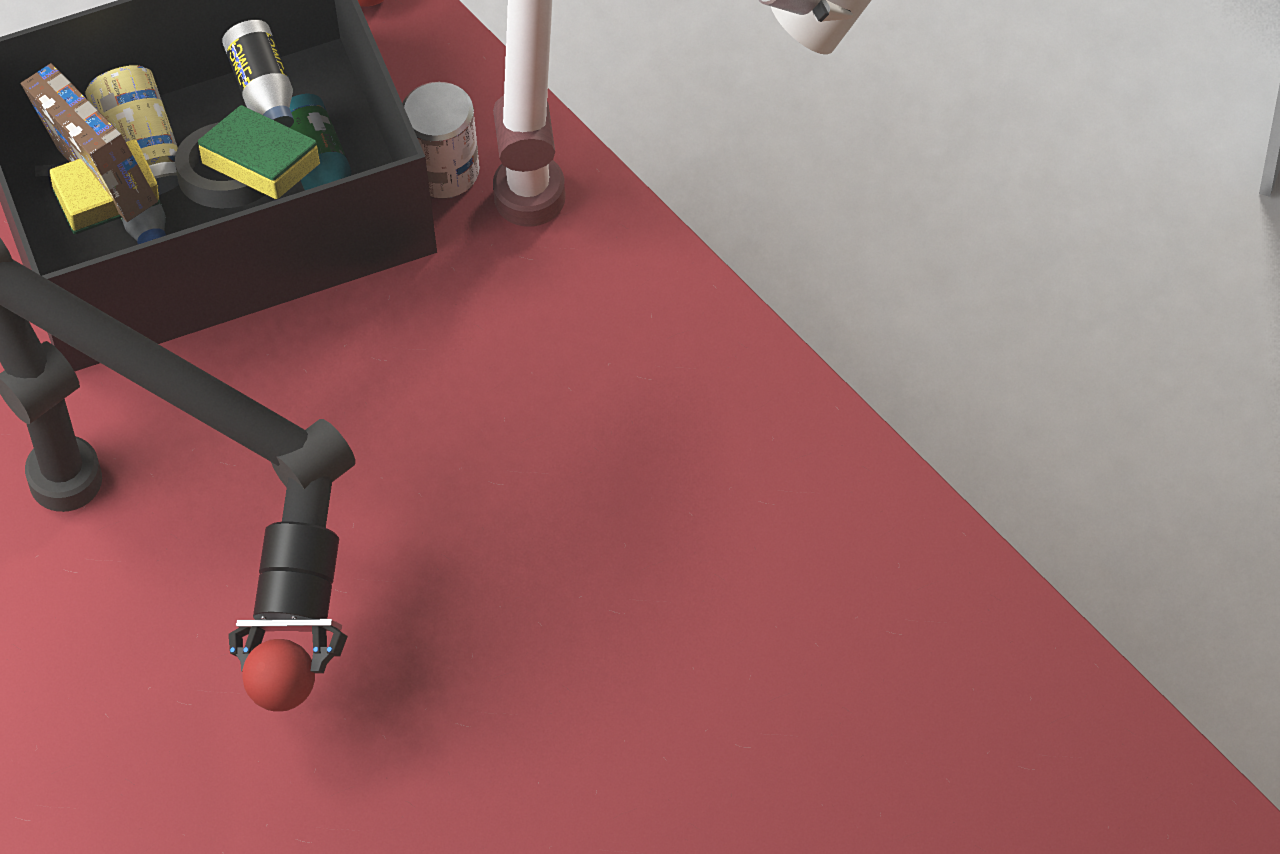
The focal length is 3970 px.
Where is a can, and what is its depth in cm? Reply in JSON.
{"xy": [445, 136], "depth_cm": 400.3}
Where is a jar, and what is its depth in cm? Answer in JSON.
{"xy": [138, 117], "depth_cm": 400.1}
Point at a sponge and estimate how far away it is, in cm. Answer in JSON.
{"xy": [259, 152], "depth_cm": 393.8}
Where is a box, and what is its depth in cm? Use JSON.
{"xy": [89, 140], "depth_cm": 388.6}
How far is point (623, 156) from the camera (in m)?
4.880
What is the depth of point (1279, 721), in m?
4.454
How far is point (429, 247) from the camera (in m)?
4.047
